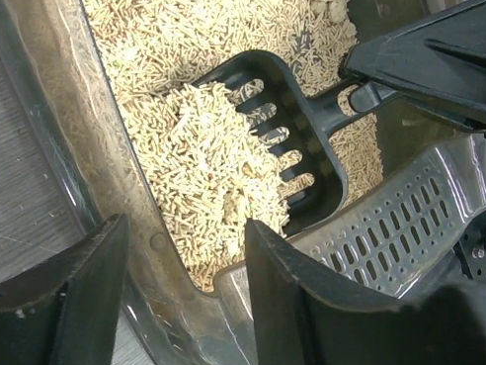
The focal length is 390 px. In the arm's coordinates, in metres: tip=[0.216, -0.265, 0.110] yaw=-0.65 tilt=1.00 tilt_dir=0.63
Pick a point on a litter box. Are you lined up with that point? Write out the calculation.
Litter box: pixel (196, 333)
Going straight down, the gripper lands at: (175, 222)
Error right in the image ≈ 0.012 m
Error up in the image ≈ -0.047 m
Image right, in the arm's axes = (cos(yaw), sin(yaw)) = (cos(-0.65), sin(-0.65)) = (0.796, -0.605)
Image up, in the arm's axes = (-sin(yaw), cos(yaw)) = (0.605, 0.796)
Move = error right × image right + error up × image up = 0.012 × (0.796, -0.605) + (-0.047) × (0.605, 0.796) = (-0.019, -0.045) m
Goal = tip + move = (0.216, -0.265) + (-0.019, -0.045) = (0.197, -0.310) m
Length of the move = √((-0.019)² + (-0.045)²) = 0.049 m
Lined up (within 0.02 m)? 0.049 ≥ 0.02, so no
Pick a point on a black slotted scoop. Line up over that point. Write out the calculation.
Black slotted scoop: pixel (310, 121)
Going straight down, the gripper lands at: (175, 222)
Error right in the image ≈ 0.075 m
Error up in the image ≈ 0.050 m
Image right, in the arm's axes = (cos(yaw), sin(yaw)) = (cos(-0.65), sin(-0.65)) = (0.796, -0.605)
Image up, in the arm's axes = (-sin(yaw), cos(yaw)) = (0.605, 0.796)
Move = error right × image right + error up × image up = 0.075 × (0.796, -0.605) + 0.050 × (0.605, 0.796) = (0.090, -0.006) m
Goal = tip + move = (0.216, -0.265) + (0.090, -0.006) = (0.306, -0.271) m
Length of the move = √(0.090² + (-0.006)²) = 0.090 m
Lined up before moving (within 0.02 m)? 0.090 ≥ 0.02, so no
